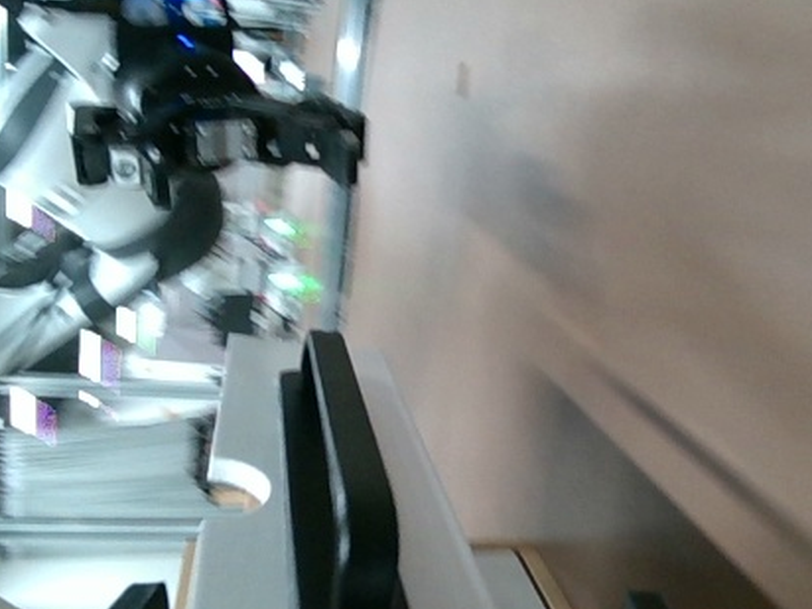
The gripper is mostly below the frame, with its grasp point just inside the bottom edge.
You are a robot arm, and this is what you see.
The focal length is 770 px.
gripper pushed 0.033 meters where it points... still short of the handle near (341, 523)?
No.

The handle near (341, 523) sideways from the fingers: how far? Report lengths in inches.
Left by 0.6 inches.

